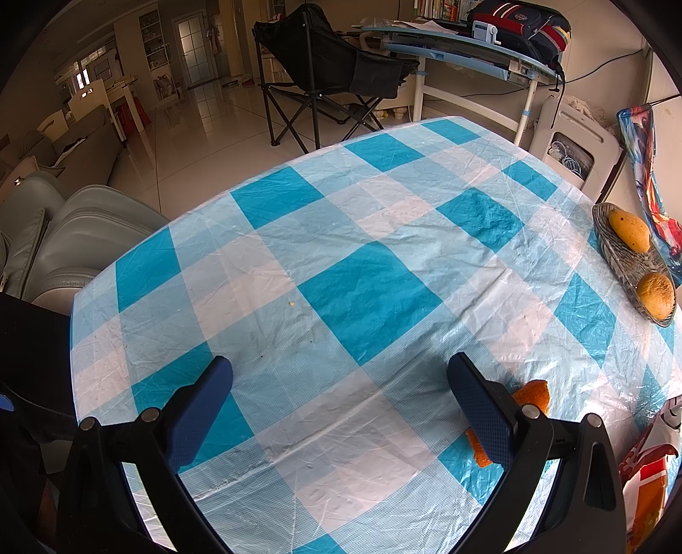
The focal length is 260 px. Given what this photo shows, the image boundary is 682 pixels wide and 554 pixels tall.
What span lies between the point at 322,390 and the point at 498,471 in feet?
0.296

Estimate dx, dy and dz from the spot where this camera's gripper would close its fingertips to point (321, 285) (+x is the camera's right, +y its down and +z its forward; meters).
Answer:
(-0.011, -0.037, 0.008)

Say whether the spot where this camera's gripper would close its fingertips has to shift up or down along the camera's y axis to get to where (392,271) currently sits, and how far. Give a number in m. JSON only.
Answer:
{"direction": "up", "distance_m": 0.045}

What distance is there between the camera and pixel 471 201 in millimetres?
176

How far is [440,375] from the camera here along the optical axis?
0.353ft

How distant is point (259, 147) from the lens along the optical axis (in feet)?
3.864

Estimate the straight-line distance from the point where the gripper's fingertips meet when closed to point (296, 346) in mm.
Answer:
26

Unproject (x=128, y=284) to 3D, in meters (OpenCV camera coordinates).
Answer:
(-0.149, -0.001, 0.140)

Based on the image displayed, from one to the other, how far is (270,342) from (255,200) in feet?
0.366

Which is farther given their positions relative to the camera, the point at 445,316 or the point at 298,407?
the point at 445,316

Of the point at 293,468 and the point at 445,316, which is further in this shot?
the point at 445,316

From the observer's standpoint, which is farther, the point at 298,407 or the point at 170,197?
the point at 170,197

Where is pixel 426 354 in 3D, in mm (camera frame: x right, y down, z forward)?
(39, 31, 114)

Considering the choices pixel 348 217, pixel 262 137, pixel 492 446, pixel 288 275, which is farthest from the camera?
pixel 262 137

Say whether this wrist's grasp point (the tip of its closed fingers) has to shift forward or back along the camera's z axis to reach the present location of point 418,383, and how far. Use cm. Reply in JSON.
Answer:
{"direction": "back", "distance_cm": 2.3}

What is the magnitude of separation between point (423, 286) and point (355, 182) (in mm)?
100

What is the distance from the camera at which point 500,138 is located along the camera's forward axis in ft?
0.814

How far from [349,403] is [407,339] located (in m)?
0.040

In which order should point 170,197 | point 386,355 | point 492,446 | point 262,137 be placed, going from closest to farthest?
point 492,446 → point 386,355 → point 170,197 → point 262,137

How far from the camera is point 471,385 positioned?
85 mm

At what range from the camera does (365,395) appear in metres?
0.104

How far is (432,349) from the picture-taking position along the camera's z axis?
4.51 inches

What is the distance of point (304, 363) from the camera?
0.113 m

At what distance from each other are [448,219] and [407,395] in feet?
0.391

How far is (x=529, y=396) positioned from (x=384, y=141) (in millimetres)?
241

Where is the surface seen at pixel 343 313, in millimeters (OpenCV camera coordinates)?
(1, 13, 127)

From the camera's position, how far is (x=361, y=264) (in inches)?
5.65
